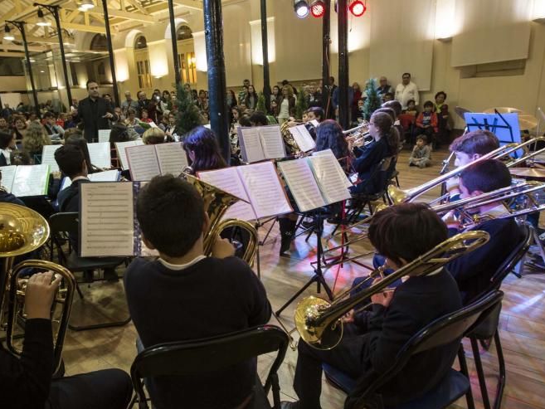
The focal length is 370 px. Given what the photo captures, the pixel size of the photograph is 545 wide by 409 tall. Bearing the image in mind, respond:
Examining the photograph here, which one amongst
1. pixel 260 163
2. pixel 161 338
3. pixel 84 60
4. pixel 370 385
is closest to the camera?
pixel 161 338

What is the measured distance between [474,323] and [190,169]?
87.0 inches

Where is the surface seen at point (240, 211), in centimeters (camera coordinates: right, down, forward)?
(-22, 4, 246)

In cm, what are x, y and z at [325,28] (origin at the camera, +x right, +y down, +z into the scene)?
(84, -290, 618)

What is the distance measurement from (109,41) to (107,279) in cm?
864

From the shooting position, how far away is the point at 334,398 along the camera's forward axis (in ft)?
7.12

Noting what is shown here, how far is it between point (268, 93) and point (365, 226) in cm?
491

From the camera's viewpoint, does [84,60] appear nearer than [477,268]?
No

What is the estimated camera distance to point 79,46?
2023 centimetres

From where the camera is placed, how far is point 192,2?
45.0 feet

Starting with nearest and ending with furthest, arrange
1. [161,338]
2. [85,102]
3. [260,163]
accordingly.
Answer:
[161,338] < [260,163] < [85,102]

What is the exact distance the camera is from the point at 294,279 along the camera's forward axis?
3406 mm

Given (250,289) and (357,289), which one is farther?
(357,289)

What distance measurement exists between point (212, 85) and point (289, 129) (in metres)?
2.06

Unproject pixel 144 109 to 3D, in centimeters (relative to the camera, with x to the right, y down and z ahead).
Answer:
(-386, -288, 1067)

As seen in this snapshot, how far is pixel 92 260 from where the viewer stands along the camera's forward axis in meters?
2.76

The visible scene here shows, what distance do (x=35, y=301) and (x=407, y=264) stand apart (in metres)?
1.32

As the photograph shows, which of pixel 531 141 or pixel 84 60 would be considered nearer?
pixel 531 141

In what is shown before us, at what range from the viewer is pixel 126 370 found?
2.27 m

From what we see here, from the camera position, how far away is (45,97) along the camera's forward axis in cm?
2212

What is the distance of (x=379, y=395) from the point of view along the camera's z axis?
1.43 metres

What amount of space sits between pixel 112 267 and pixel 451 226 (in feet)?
8.00

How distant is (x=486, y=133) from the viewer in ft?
10.0
